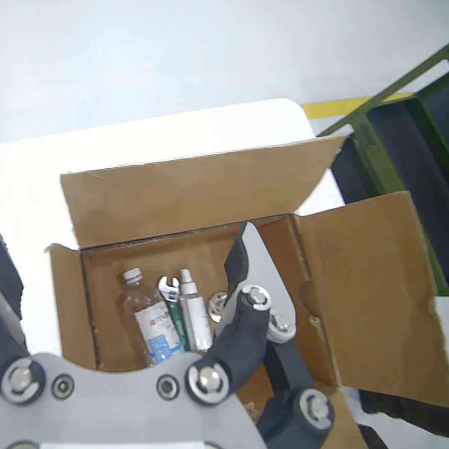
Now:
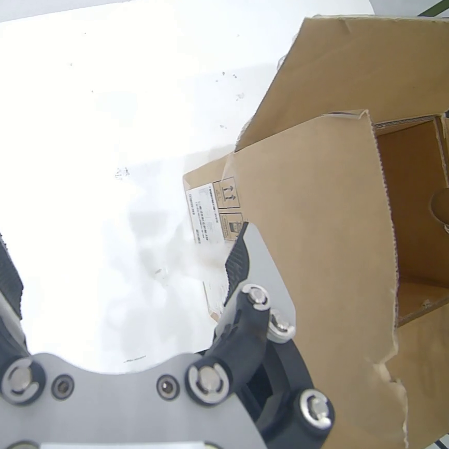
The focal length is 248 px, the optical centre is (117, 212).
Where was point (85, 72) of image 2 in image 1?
hidden
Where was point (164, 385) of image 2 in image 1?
on the gripper
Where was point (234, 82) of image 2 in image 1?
hidden
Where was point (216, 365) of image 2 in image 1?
on the gripper
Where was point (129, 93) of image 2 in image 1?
hidden
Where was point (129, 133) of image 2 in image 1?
hidden
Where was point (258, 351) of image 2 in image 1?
on the gripper
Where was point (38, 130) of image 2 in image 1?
[42, 228]
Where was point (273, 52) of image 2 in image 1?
hidden
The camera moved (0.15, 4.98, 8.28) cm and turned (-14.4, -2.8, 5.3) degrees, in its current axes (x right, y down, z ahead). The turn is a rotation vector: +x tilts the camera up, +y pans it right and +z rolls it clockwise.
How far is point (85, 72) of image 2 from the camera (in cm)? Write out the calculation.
Same point in image 1: hidden, so can't triangulate
Estimated depth ≈ 37.4 cm
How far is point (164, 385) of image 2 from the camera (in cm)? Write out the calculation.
Same point in image 1: it moves with the camera, so can't triangulate
Estimated depth ≈ 6.0 cm
